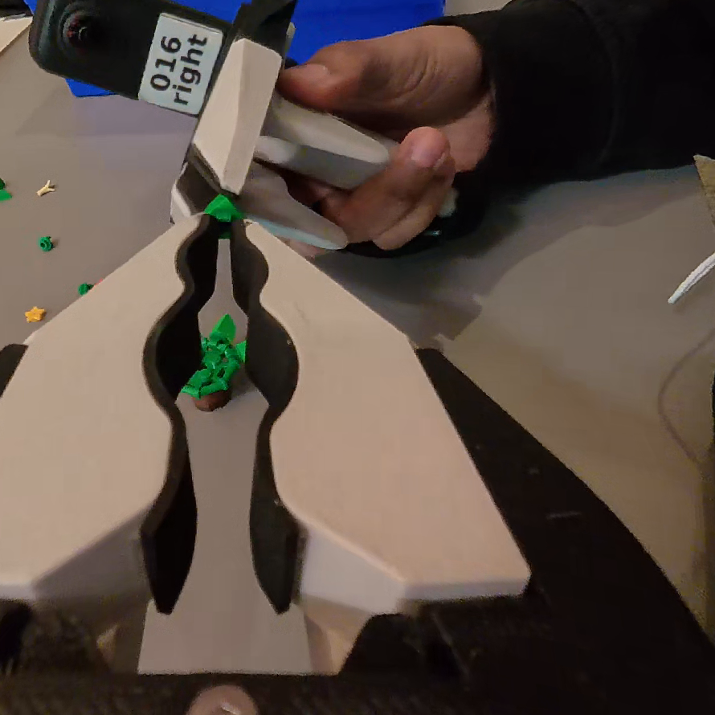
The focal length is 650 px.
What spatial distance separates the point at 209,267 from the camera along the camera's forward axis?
11.9 centimetres

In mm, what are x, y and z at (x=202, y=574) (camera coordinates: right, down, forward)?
(-53, 70, 216)

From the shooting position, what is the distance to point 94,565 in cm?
6.5

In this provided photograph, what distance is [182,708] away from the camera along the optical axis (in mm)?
53

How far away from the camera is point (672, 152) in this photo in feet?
1.115

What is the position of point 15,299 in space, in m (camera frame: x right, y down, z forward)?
(-0.179, -0.030, 0.308)

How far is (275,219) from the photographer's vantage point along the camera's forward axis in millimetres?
200

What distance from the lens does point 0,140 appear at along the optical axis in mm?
424

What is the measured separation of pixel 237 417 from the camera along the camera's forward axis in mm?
257

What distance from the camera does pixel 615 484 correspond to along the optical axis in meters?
0.238

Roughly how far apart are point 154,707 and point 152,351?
1.95 inches

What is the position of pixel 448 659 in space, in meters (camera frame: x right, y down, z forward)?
(0.007, 0.027, 0.065)

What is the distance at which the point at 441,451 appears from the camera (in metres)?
0.084
